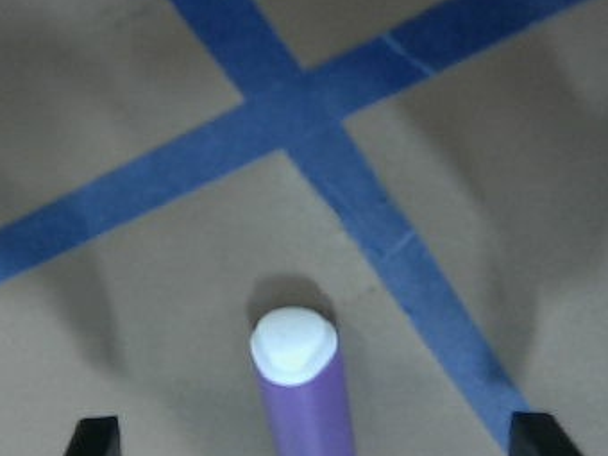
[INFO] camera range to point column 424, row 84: 0.121 m
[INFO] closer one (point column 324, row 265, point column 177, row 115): point column 177, row 115
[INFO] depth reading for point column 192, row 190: 0.134 m
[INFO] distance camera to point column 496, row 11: 0.114 m
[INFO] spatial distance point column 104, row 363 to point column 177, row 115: 0.060 m
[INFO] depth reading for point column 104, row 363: 0.161 m
